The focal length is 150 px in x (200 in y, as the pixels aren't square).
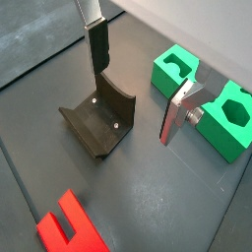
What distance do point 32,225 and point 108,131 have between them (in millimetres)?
181

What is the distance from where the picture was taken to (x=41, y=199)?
0.27 meters

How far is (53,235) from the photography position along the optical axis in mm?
229

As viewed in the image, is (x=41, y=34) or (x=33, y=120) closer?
(x=33, y=120)

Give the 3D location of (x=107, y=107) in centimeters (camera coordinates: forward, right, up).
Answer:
(35.7, -3.6, 3.2)

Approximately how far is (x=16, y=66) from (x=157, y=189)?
1.357 feet

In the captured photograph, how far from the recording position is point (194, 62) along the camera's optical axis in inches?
14.36

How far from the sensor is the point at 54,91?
386 millimetres

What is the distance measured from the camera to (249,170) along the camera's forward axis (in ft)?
0.95

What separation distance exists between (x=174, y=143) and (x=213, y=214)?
0.390 ft

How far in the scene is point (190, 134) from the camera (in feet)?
1.10

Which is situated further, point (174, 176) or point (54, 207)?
point (174, 176)

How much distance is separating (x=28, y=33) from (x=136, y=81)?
30.5 cm

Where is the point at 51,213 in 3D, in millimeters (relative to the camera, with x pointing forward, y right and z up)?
(251, -118, -108)

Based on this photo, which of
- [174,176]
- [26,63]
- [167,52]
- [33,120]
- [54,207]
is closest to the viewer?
[54,207]

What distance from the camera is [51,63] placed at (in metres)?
0.43

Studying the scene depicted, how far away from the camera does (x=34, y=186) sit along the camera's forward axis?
283mm

